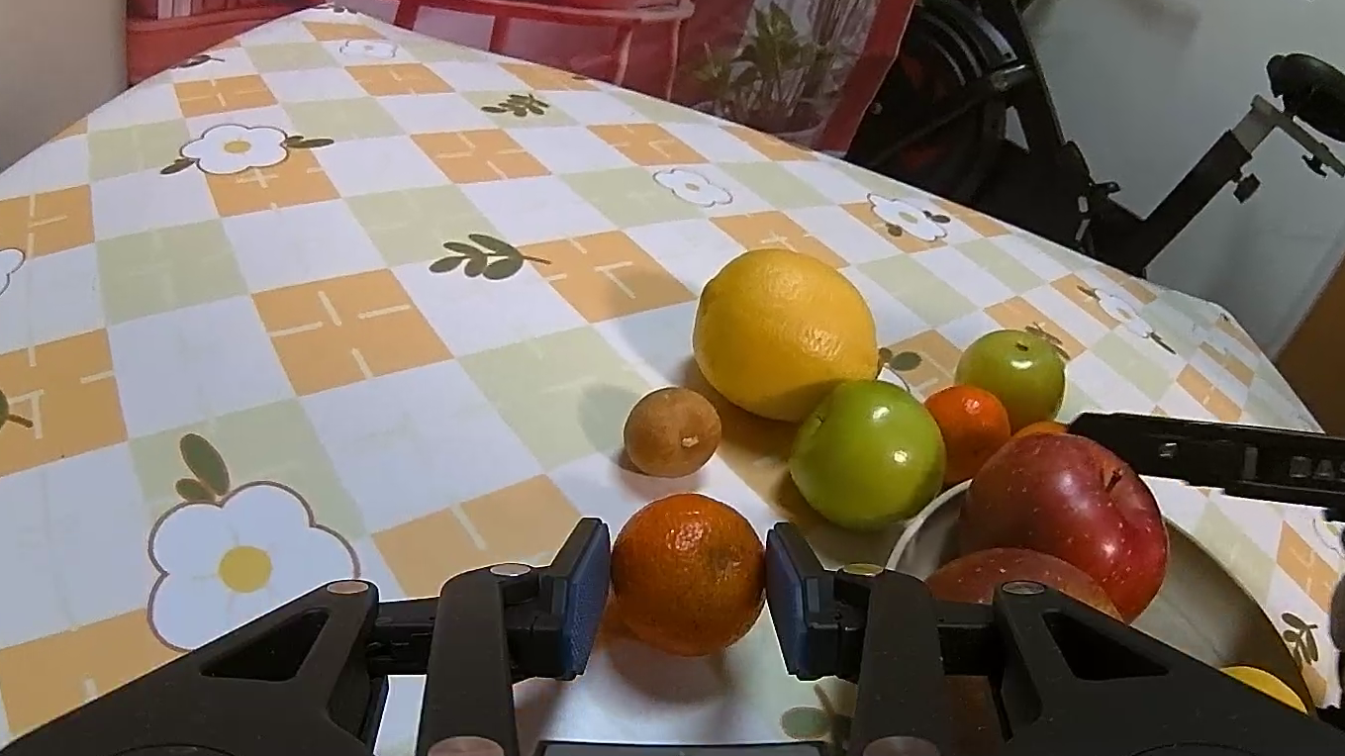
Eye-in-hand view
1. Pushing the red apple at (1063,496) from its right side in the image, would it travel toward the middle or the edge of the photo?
The middle
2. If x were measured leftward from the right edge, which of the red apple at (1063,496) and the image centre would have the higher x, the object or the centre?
The centre
